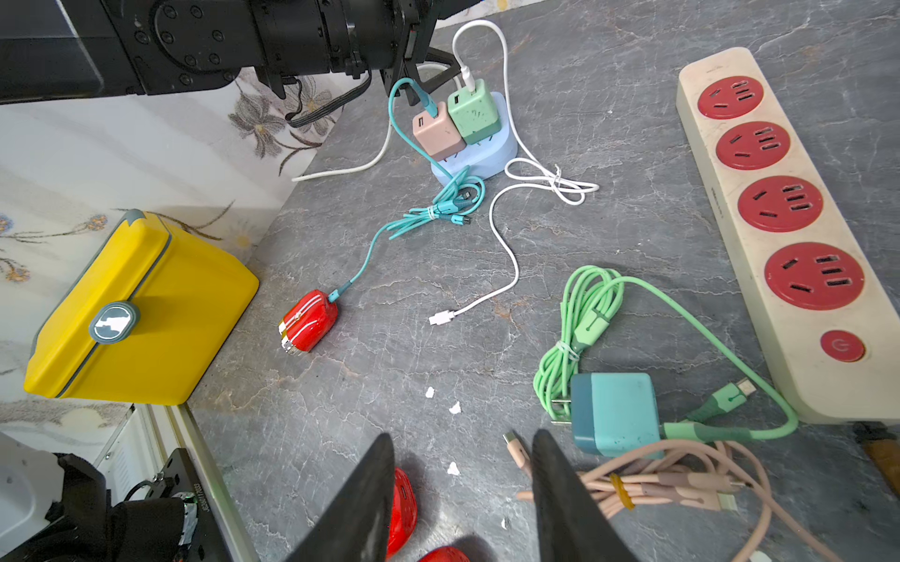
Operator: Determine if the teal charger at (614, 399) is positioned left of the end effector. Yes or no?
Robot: no
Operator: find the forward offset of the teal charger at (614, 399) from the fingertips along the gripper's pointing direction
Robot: 0.07 m
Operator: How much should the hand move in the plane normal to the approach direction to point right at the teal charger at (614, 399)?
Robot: 0.09 m right / 0.06 m down
